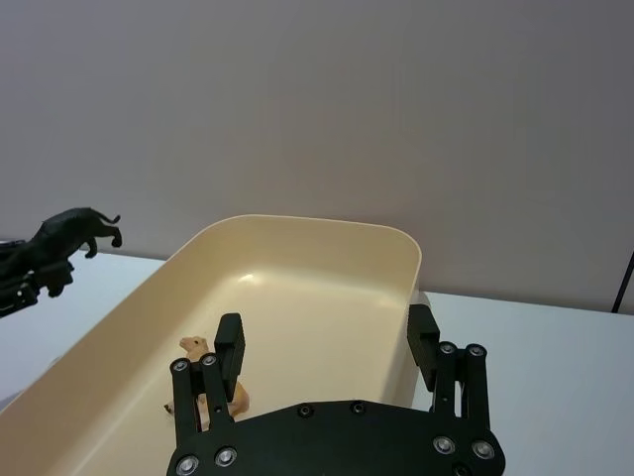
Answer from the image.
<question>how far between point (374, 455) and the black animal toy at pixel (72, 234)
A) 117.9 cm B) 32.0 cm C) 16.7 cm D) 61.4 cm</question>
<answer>B) 32.0 cm</answer>
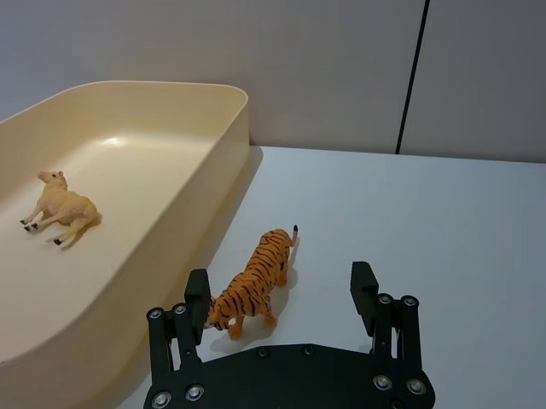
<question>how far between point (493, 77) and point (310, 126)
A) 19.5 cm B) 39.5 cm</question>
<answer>A) 19.5 cm</answer>
